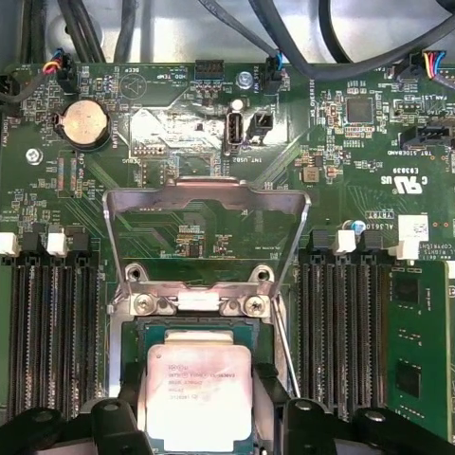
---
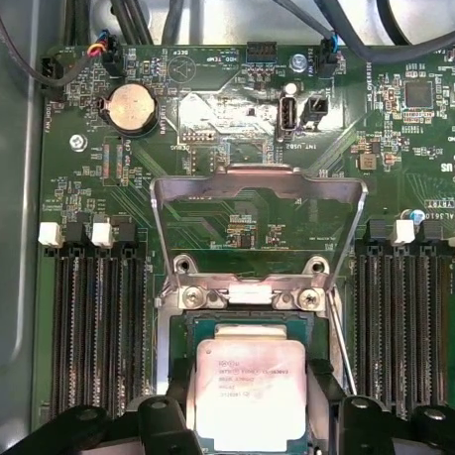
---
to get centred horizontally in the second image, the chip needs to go left.
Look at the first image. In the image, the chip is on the right.
